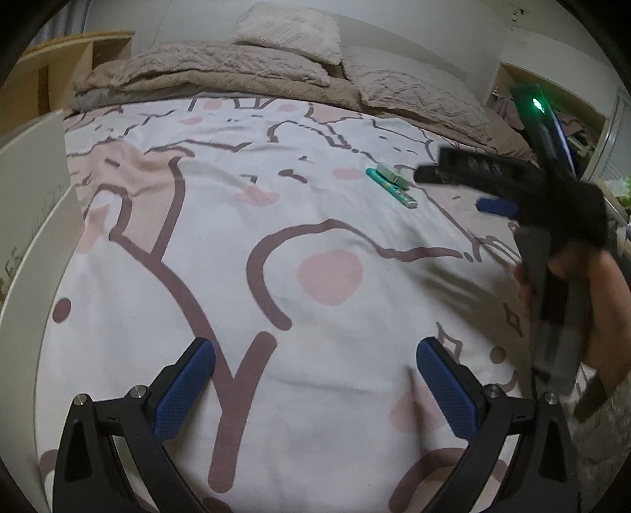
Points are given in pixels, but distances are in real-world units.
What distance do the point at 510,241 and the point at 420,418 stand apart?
31.9 centimetres

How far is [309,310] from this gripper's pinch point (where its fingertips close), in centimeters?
1.5

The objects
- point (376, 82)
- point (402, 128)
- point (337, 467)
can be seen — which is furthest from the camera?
point (376, 82)

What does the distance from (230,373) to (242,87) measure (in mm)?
697

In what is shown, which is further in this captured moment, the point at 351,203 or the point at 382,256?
the point at 351,203

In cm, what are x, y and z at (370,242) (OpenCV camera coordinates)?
(4.6, -2.2, 19.0)

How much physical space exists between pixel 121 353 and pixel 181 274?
0.06 meters

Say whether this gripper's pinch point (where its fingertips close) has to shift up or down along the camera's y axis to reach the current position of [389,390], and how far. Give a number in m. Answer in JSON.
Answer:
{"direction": "down", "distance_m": 0.029}

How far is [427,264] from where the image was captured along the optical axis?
0.19 metres

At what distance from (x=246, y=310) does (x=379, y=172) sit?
0.24 metres

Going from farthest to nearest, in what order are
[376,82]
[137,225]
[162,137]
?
[376,82] > [162,137] > [137,225]

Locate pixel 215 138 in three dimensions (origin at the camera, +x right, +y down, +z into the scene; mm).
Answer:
(-141, -190, 292)

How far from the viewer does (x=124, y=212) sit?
0.16 m

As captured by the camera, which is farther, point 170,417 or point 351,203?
point 351,203

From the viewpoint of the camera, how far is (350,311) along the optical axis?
14.3cm

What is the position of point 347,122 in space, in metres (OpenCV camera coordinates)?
(0.072, -0.305, 0.431)

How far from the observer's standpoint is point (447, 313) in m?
0.16

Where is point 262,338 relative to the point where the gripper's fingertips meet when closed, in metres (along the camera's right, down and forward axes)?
(-0.026, 0.001, -0.008)

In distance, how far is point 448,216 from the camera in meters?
0.27

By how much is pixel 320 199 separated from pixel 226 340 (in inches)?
6.09

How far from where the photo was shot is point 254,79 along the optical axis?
19.67 inches

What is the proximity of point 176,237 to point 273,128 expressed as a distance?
0.909ft

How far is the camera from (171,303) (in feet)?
0.41

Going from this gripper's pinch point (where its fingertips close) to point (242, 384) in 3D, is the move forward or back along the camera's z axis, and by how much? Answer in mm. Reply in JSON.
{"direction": "back", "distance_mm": 27}

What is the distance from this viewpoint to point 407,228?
0.723ft

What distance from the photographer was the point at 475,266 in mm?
205

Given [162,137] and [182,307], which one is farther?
[162,137]
